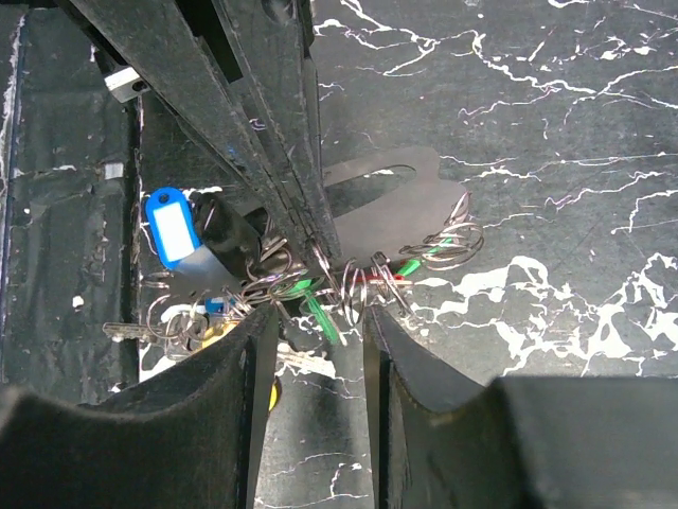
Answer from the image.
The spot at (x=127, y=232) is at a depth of 9.8 inches.
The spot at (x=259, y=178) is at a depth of 5.3 inches.
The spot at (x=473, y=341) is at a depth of 9.2 inches.
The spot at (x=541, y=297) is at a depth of 9.5 inches.
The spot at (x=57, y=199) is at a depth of 9.9 inches.
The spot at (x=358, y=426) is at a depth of 8.8 inches.
